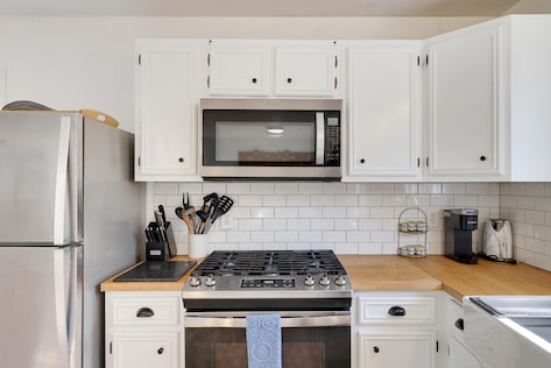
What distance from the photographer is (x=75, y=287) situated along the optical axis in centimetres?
153

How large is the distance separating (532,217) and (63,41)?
3.30 metres

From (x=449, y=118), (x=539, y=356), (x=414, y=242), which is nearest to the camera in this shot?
(x=539, y=356)

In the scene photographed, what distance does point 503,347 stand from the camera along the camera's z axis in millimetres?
1088

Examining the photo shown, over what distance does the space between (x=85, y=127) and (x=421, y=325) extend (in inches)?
75.4

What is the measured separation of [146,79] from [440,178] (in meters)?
1.85

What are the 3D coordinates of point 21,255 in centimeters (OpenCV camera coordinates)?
(-111, 32, 150)

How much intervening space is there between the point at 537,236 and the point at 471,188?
50 centimetres

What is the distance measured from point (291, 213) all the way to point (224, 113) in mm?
837

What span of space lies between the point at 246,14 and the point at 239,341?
2.05m

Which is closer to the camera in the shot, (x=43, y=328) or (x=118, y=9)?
(x=43, y=328)

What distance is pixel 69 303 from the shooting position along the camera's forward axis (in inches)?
59.9

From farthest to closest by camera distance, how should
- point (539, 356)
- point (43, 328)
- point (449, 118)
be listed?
point (449, 118)
point (43, 328)
point (539, 356)

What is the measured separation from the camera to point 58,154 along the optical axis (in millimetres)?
1520

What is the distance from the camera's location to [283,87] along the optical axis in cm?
195

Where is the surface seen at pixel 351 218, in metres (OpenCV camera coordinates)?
(0.54, 0.24, 2.27)

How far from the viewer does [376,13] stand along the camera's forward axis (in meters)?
2.22

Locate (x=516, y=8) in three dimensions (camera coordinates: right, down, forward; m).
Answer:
(1.59, -1.15, 2.07)

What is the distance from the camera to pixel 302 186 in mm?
2286

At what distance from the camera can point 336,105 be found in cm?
189

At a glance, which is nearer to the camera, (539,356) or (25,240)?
(539,356)

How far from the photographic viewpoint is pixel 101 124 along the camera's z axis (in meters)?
1.76
